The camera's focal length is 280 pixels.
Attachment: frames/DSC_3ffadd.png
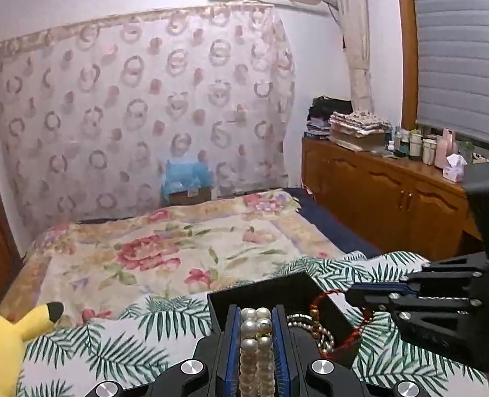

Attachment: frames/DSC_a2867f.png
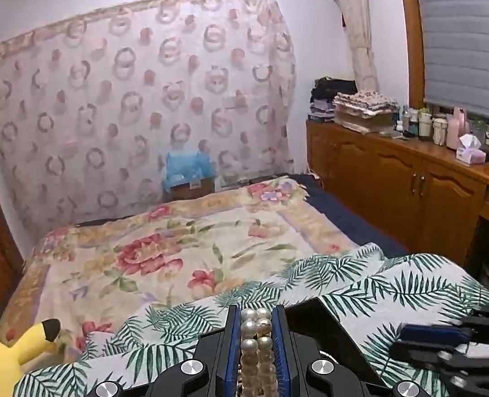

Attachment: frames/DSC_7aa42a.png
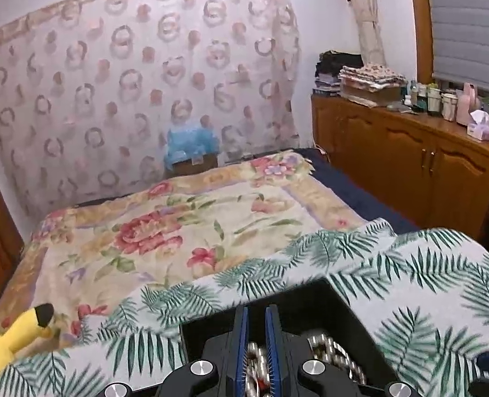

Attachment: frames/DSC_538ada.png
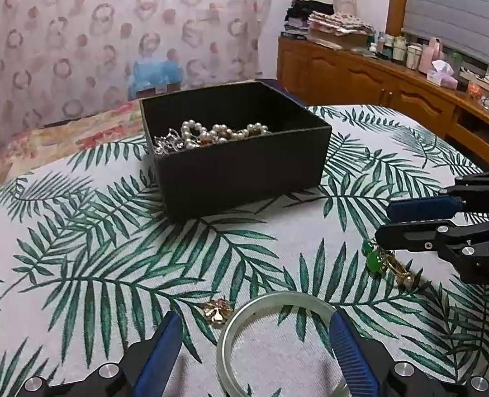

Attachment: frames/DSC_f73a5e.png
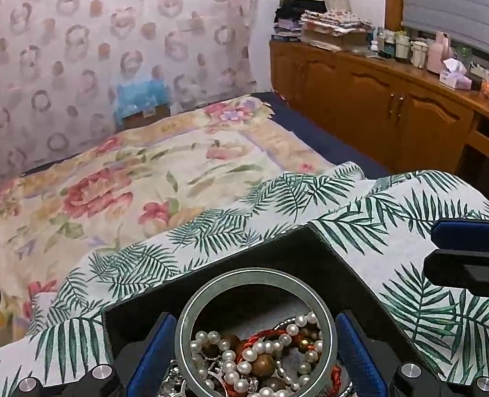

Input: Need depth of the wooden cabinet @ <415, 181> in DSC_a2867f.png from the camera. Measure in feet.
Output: 4.2 feet
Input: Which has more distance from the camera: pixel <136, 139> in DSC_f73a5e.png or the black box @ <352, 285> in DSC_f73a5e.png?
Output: pixel <136, 139> in DSC_f73a5e.png
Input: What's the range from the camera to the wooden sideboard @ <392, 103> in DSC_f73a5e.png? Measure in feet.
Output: 3.8 feet
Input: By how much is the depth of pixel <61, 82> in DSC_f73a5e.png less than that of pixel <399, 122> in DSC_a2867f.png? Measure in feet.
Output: 0.7 feet
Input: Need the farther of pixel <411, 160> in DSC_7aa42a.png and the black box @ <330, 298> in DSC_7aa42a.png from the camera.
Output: pixel <411, 160> in DSC_7aa42a.png
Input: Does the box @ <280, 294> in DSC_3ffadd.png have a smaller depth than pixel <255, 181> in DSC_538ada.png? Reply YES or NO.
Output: NO
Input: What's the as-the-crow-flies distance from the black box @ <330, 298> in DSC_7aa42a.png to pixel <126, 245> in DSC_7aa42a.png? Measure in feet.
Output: 2.8 feet
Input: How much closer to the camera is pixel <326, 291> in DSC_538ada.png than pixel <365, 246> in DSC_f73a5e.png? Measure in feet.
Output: 0.2 feet
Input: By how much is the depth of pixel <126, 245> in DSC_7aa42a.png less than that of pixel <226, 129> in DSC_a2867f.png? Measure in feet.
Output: 3.6 feet
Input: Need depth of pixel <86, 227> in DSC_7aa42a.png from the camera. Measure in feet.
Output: 3.5 feet
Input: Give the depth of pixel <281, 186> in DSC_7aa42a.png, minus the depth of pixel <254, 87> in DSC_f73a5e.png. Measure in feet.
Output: -2.7 feet
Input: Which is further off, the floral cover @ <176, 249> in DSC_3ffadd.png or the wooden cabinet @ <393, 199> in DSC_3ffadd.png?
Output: the wooden cabinet
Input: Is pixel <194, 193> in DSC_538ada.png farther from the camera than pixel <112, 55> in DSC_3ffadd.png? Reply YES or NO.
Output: NO
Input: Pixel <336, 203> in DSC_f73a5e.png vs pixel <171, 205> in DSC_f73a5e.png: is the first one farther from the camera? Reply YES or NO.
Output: NO
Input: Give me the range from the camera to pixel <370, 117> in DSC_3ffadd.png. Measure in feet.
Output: 5.7 feet
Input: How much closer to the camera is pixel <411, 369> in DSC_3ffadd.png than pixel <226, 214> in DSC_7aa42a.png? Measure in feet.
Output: 2.6 feet
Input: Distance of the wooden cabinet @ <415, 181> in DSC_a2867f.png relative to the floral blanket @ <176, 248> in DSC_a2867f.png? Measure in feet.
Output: 4.0 feet
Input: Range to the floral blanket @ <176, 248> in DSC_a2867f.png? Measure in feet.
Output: 3.3 feet
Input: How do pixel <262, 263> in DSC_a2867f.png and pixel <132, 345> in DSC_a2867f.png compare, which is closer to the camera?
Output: pixel <132, 345> in DSC_a2867f.png
